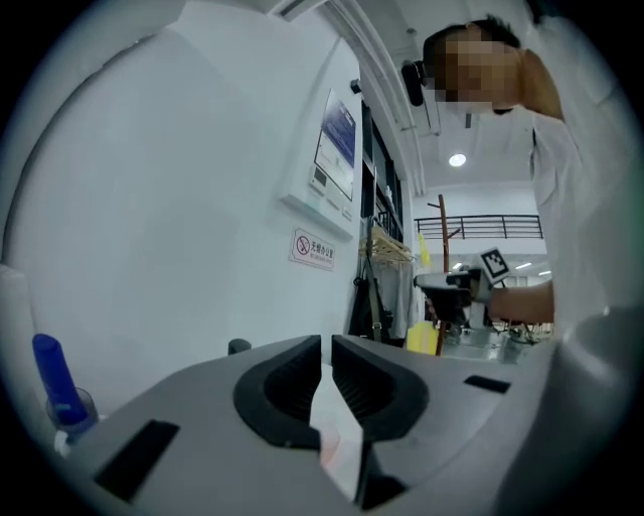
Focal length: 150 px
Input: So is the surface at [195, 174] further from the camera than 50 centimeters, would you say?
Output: No.
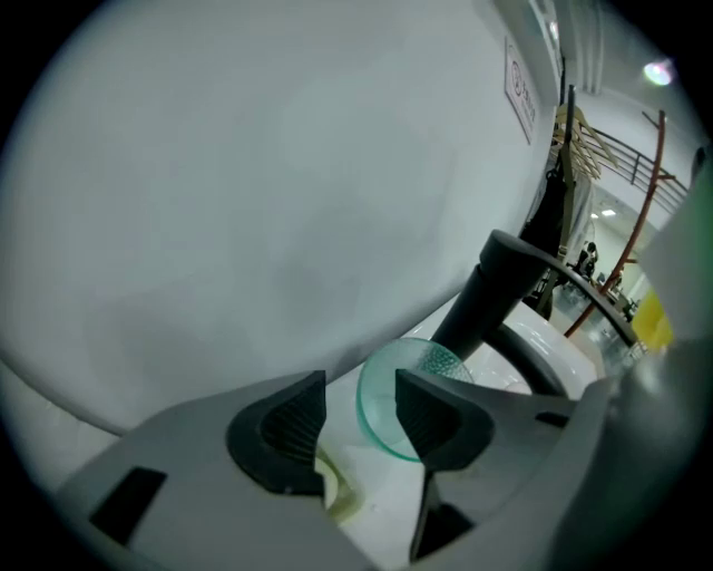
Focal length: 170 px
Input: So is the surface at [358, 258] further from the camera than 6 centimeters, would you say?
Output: Yes.
